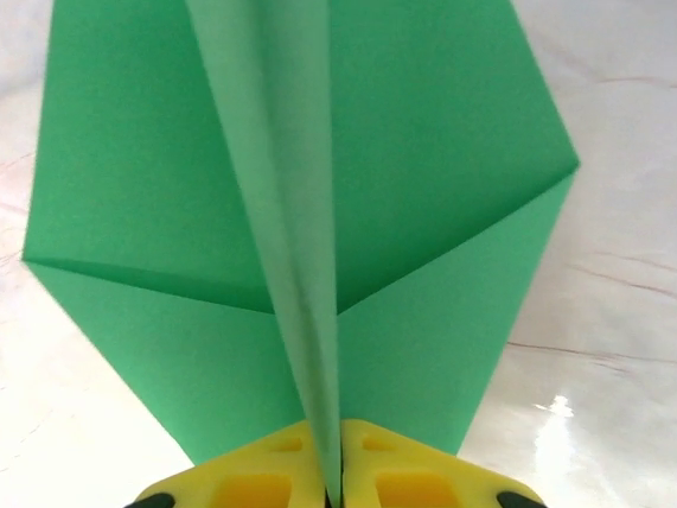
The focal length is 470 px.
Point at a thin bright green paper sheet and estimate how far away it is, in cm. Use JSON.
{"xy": [191, 156], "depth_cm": 7.5}
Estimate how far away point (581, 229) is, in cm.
8.3
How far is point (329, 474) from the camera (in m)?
0.07
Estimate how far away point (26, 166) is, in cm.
10.5
